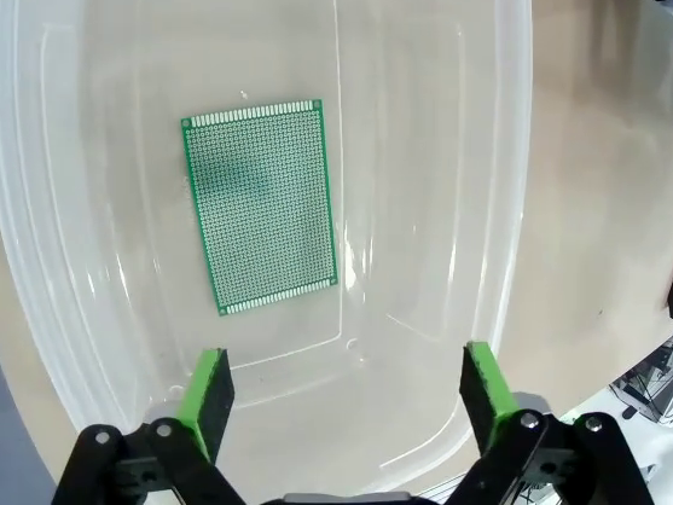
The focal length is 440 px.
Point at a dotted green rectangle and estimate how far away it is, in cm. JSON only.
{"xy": [255, 160], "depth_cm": 23.7}
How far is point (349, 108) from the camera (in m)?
0.255
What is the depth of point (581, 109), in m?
0.358
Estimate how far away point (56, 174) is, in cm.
18.9
